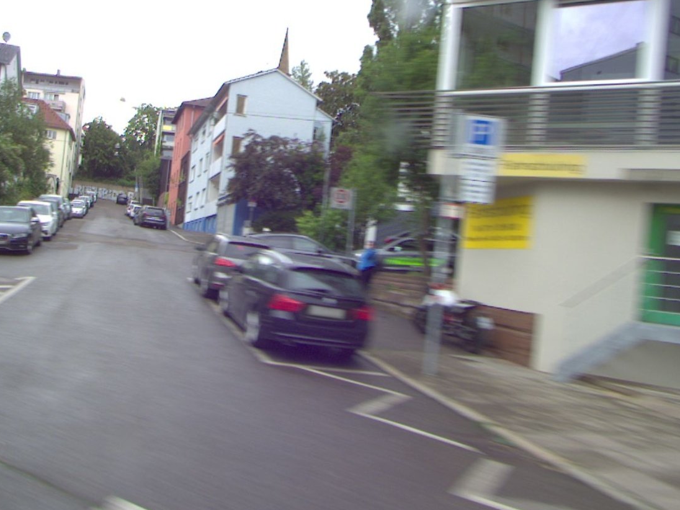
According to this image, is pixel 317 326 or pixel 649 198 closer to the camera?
pixel 317 326

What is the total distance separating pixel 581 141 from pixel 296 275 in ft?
16.5

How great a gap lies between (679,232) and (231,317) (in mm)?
8302

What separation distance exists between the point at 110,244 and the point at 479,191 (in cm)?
1924

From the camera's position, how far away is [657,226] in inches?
418

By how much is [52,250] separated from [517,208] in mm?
15571

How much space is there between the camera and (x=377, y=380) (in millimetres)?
8299

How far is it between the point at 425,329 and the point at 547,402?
467cm

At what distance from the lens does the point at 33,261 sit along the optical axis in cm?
1655

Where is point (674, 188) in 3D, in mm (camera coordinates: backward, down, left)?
(-10306, -980, -5053)

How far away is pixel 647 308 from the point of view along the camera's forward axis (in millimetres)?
10596

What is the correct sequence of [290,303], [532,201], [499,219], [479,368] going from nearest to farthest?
[290,303], [479,368], [532,201], [499,219]

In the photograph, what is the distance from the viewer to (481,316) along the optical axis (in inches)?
439

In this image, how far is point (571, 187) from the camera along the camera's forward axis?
1082cm

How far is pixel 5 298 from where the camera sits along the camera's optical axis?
385 inches

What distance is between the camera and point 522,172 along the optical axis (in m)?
10.8

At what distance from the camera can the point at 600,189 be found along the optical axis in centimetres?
1066

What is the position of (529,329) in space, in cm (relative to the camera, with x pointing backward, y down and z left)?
(-1100, 122, -314)

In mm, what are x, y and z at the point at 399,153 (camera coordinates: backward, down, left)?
(-16146, -2511, -1460)

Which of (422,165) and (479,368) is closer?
(479,368)

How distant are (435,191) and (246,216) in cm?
2050

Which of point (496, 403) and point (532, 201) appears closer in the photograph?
point (496, 403)

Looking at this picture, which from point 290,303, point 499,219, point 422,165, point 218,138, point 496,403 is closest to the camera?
point 496,403
